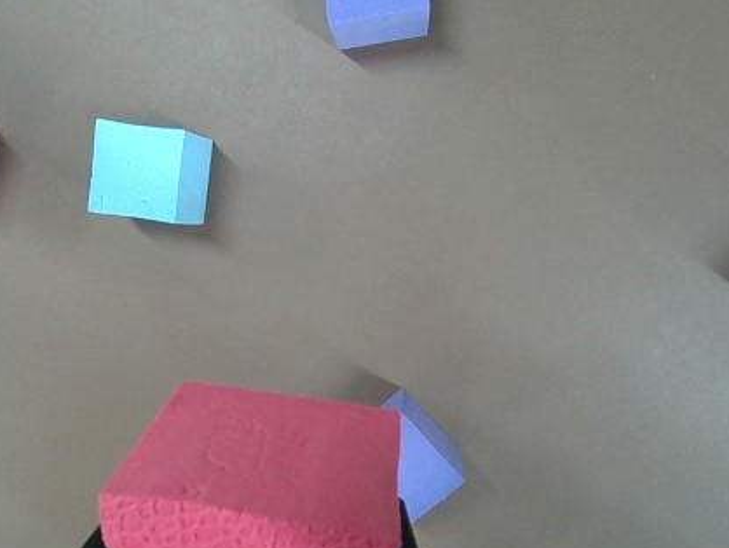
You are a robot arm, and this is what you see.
depth reading for the red block @ column 253, row 545 ... 125 millimeters
distance camera to the point at column 363, row 208 ... 471 millimeters
the point at column 28, row 301 observed depth ... 492 millimeters
the point at column 323, row 337 z-depth ... 480 millimeters
the point at column 168, row 51 depth ... 470 millimeters
depth to the point at column 541, row 388 ... 474 millimeters
